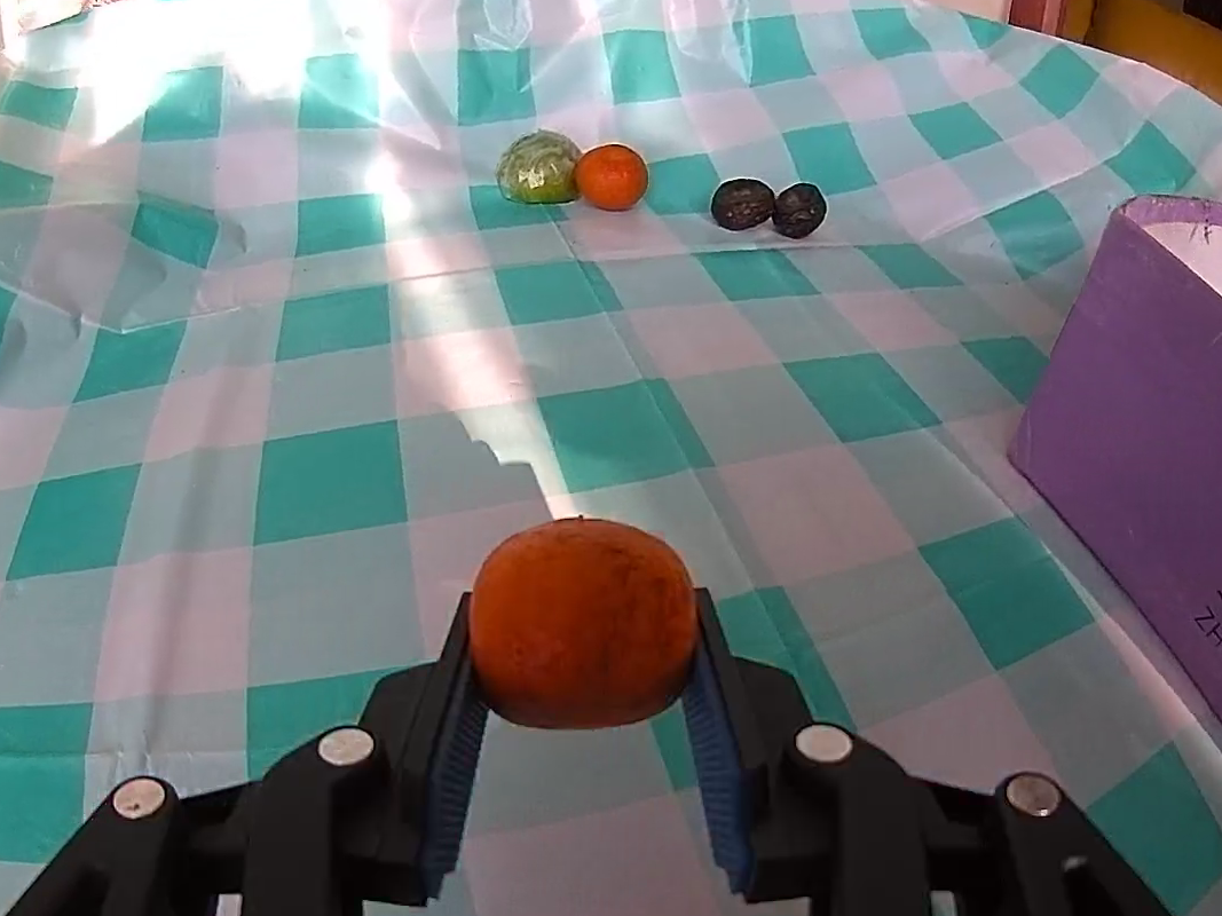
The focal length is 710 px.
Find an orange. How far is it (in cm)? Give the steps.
Location: (582, 609)
Edge pixels: (470, 624), (696, 624)
Size in the image = 696 − 470 = 226 px
True size ≈ 3.3 cm
Distance from the camera = focal length × true size / size in the image = 710 × 3.3 / 226 = 10.4 cm
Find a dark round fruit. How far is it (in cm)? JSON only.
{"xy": [741, 202], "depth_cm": 40.6}
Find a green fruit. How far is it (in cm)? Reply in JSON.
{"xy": [537, 165], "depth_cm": 42.4}
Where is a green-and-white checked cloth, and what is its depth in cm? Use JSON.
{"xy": [124, 387], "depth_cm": 28.8}
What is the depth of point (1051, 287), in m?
0.392
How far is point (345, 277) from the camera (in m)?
0.365
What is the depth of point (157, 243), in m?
0.341
